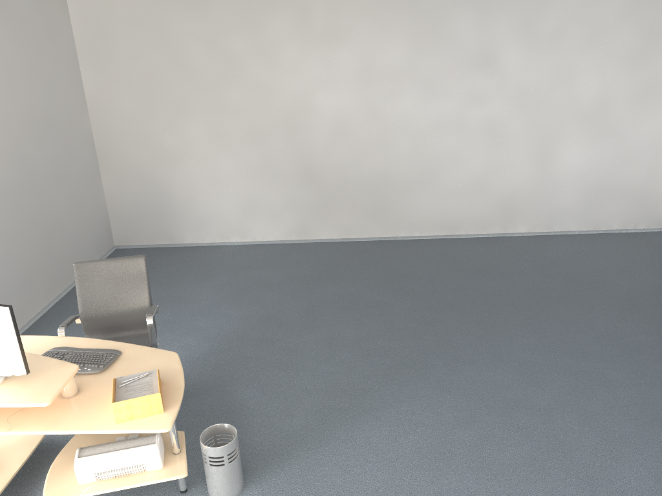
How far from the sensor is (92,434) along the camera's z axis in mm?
3408

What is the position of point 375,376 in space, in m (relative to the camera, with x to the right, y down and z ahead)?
(0.34, 0.97, 4.33)

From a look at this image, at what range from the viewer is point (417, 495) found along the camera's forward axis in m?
3.21

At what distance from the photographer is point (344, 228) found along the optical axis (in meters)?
7.14

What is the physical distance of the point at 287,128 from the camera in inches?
265

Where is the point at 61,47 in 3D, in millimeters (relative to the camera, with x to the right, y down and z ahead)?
(-2914, -2167, 6189)

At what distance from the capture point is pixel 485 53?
250 inches

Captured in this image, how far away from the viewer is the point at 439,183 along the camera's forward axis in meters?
6.89

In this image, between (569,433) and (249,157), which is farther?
(249,157)

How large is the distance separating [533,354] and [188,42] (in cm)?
488

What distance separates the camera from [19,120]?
5394mm

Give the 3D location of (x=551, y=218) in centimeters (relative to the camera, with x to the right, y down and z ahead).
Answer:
(269, -36, 698)

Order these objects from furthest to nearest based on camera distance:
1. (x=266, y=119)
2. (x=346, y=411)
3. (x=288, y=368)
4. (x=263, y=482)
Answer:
(x=266, y=119)
(x=288, y=368)
(x=346, y=411)
(x=263, y=482)

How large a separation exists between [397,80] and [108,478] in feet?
16.5

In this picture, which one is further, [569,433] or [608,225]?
[608,225]

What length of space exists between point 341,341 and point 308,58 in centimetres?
335

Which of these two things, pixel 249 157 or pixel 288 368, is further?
pixel 249 157

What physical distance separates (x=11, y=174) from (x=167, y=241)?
2305 mm

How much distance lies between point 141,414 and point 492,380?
2.55m

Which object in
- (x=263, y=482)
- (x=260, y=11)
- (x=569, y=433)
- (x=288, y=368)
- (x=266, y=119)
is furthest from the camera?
(x=266, y=119)

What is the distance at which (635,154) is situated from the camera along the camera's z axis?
6663mm

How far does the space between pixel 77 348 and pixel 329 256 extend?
3.64 m

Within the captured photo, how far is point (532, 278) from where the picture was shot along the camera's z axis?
584 cm
